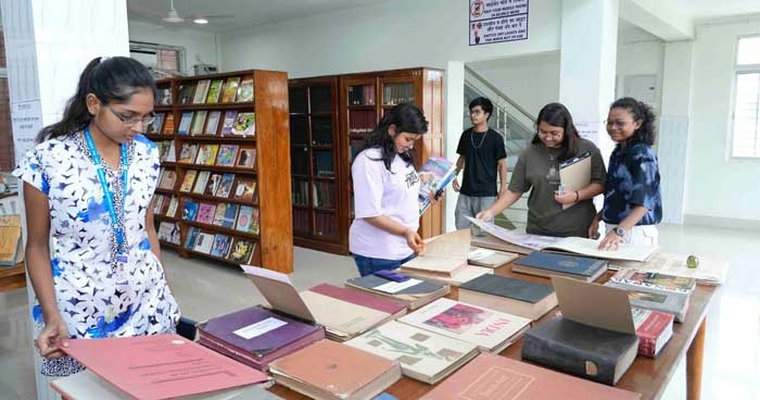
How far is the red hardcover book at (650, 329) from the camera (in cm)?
117.7
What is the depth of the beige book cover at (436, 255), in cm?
183.3
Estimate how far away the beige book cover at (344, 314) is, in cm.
133.4
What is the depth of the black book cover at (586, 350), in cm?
107.4
